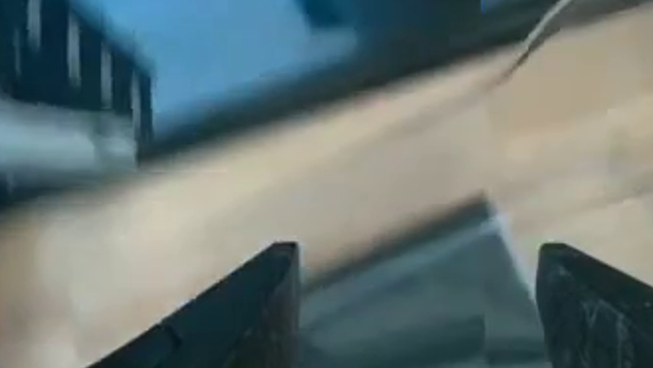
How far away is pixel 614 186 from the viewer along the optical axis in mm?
270

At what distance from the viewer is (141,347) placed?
71 mm

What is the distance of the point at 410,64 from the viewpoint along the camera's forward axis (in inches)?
12.60

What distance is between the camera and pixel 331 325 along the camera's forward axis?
0.276 metres

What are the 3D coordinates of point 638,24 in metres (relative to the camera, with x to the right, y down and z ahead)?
(0.148, -0.076, 0.298)

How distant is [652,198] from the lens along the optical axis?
0.263 m

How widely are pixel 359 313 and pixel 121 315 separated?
0.119m

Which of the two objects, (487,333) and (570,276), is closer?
(570,276)

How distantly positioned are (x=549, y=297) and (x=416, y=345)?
17.0 cm

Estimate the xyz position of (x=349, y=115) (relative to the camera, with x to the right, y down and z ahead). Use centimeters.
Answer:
(1.2, -3.4, 32.0)

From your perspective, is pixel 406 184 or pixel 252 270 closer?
pixel 252 270

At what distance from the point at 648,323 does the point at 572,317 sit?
1.7cm

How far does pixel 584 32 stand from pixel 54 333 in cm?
29.7

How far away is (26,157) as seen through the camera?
329mm

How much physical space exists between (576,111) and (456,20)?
0.260ft

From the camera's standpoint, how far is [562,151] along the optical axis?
0.929 feet

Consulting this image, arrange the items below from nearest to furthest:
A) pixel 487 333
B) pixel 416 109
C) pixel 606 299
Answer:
1. pixel 606 299
2. pixel 487 333
3. pixel 416 109

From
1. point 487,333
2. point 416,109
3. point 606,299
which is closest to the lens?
point 606,299

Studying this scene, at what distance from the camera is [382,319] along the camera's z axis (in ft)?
0.887

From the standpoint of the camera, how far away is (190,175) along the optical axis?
1.083ft

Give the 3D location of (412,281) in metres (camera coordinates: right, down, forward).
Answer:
(0.037, 0.042, 0.274)

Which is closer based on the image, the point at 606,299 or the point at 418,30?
the point at 606,299

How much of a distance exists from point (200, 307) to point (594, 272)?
2.19 inches
